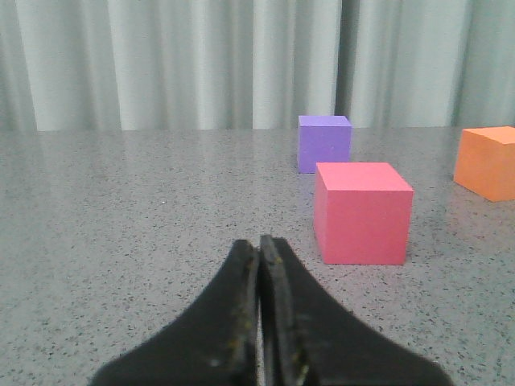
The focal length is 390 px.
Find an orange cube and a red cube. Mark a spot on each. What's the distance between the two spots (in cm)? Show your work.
Orange cube: at (485, 164), depth ≈ 40.9 cm
Red cube: at (364, 200), depth ≈ 27.8 cm
Difference across the image ≈ 16.2 cm
Depth difference = 40.9 - 27.8 = 13.1 cm
Distance = √(difference across the image² + depth difference²) = √(16.2² + 13.1²) = 20.8 cm
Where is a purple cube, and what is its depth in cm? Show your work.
Pixel: (324, 134)
Edge pixels: (298, 144), (350, 144)
Size in pixels = 350 - 298 = 52 px
True size ≈ 6.1 cm
Distance from the camera = focal length · true size / size in pixels = 390 · 6.1 / 52 = 45.8 cm
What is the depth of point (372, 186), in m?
0.281
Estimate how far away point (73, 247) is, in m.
0.322
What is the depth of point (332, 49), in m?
0.662
